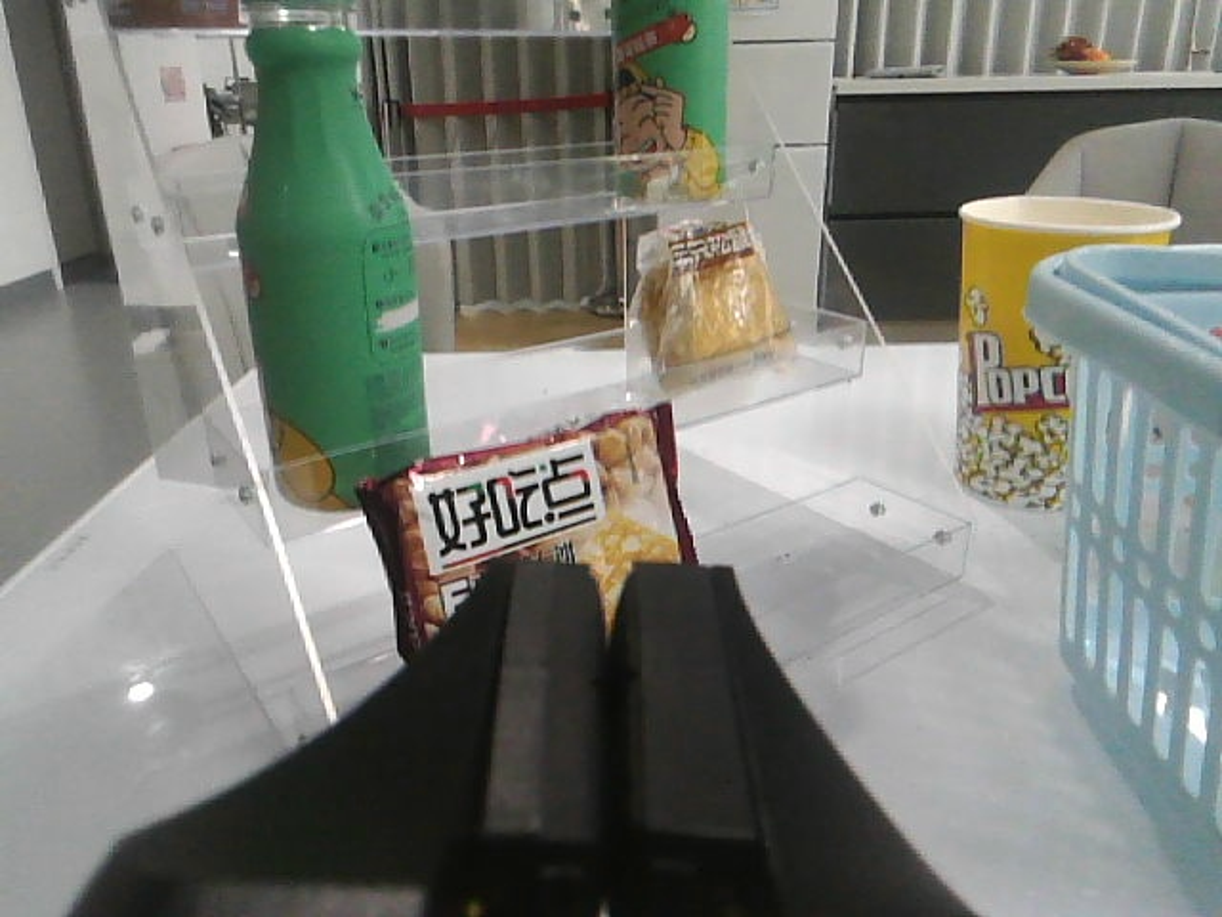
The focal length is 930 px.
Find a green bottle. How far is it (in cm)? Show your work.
Position in the image: (325, 230)
Endpoints: (243, 263), (411, 238)
Span in the image = sqrt((411 - 243)^2 + (263 - 238)^2) = 170 px
Physical span ≈ 6.3 cm
Distance = focal length * physical span / span in the image = 930 * 6.3 / 170 = 34.5 cm
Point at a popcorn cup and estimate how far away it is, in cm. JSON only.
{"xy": [1012, 453], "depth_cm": 58.5}
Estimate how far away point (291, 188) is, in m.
0.344
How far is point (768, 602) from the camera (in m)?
0.498
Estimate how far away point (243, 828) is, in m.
0.064
